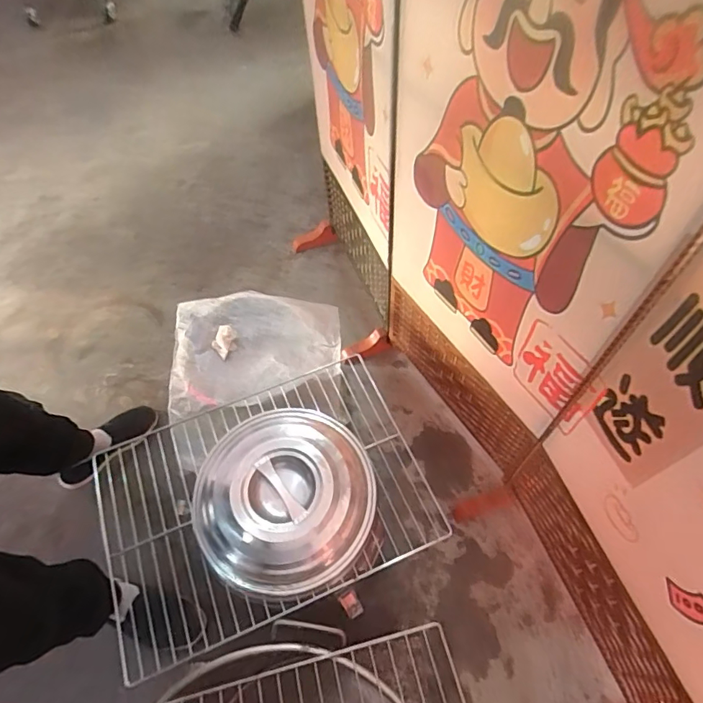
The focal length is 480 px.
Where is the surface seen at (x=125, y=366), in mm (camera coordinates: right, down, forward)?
(-684, 46, 1442)

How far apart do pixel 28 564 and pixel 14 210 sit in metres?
1.560

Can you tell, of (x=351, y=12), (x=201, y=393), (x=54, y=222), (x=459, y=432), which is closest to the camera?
(x=351, y=12)

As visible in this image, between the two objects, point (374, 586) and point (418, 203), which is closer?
point (418, 203)

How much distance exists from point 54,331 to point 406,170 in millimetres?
1259

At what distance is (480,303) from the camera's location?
843 millimetres

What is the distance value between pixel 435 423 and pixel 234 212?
107.7cm

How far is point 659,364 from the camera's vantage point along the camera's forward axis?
0.543m

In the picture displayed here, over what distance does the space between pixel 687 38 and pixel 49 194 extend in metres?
2.051

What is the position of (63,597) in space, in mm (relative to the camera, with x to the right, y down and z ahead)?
(-493, 421, 816)

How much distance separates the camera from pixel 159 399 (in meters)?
1.354

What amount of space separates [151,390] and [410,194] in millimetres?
939

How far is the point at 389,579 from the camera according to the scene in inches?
42.65

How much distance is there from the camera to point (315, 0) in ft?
3.154

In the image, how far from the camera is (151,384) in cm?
138.7

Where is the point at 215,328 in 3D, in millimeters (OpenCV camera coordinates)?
(-329, -57, 1158)

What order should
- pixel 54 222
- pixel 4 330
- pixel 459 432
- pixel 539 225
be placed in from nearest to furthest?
pixel 539 225 < pixel 459 432 < pixel 4 330 < pixel 54 222

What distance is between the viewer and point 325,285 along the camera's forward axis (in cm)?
158.5

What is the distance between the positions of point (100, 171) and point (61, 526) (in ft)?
4.588

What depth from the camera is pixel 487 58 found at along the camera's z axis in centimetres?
55.5

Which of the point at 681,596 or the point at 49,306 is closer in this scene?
the point at 681,596

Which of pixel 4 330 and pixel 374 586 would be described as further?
pixel 4 330

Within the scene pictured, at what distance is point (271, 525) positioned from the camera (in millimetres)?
769
